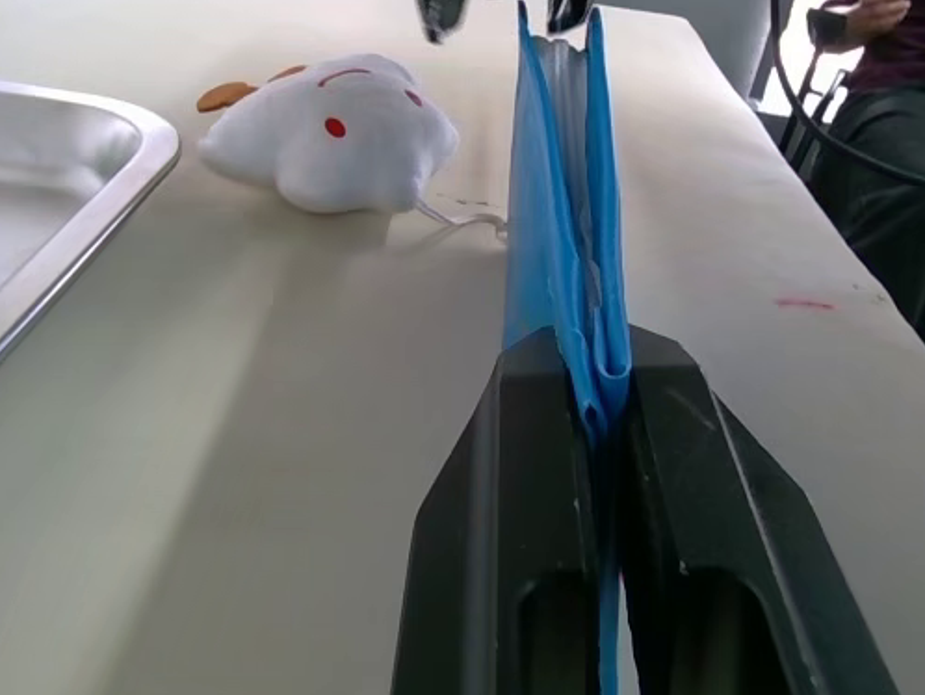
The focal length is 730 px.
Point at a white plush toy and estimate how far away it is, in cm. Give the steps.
Pixel: (344, 134)
Opposite edges: (213, 127), (458, 138)
Size in the image = sqrt((458 - 213)^2 + (138 - 127)^2) = 245 px
Physical size: about 8.4 cm
Depth = focal length * physical size / size in the image = 730 * 8.4 / 245 = 25.0 cm
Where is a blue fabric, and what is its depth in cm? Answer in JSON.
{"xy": [604, 335], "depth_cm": 8.1}
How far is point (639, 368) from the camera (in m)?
0.075
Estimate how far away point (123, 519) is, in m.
0.141
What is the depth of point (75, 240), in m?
0.185
